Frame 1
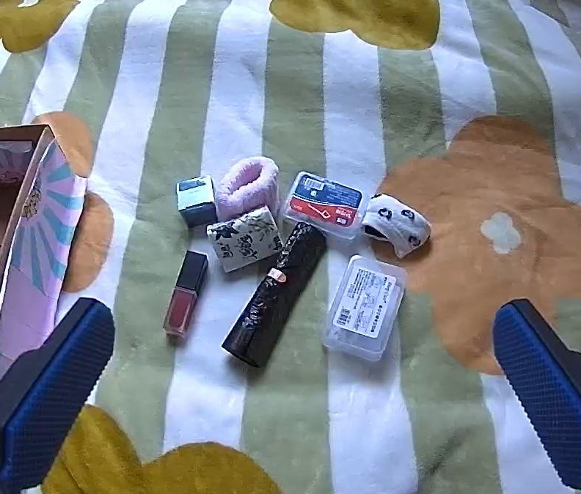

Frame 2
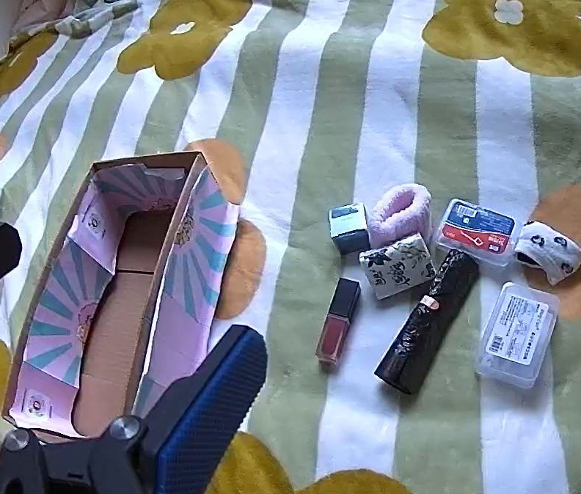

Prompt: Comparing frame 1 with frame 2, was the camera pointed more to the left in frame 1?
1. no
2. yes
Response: 1.

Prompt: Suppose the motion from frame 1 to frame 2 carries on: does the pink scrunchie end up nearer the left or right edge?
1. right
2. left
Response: 1.

